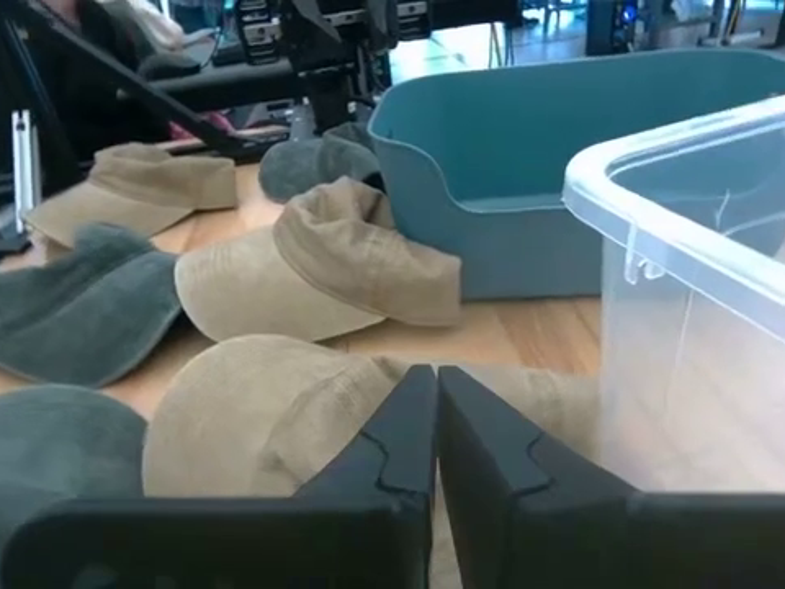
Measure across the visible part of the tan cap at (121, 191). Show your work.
True span ≈ 19.2 cm
Opposite edges: (44, 201), (234, 178)
Apparent span = √((234 − 44)² + (201 − 178)²) = 191 px
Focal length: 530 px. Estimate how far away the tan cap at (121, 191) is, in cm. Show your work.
Distance = focal length × true span ÷ apparent span = 530 × 19.2 ÷ 191 = 53.3 cm
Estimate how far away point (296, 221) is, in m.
0.345
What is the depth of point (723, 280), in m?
0.128
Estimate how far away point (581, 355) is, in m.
0.311
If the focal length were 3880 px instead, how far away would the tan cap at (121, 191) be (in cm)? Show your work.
Distance = focal length × true span ÷ apparent span = 3880 × 19.2 ÷ 191 = 390.0 cm
